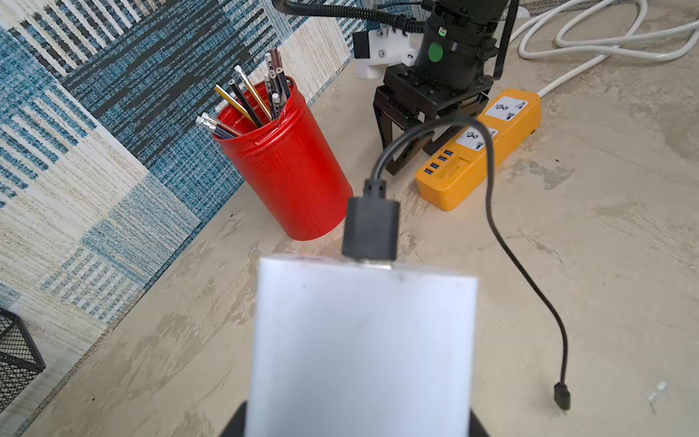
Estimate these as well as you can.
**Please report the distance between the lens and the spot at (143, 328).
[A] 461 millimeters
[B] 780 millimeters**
[A]

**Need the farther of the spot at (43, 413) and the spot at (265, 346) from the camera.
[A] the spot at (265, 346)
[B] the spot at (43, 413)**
[B]

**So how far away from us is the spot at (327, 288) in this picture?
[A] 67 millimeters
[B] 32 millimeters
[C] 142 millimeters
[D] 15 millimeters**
[A]

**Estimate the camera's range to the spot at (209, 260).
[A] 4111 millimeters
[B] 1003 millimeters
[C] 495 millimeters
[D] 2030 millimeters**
[C]

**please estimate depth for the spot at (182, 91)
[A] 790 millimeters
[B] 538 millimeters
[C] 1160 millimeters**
[B]

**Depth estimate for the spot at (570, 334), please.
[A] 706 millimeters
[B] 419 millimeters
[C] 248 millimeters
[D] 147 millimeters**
[C]

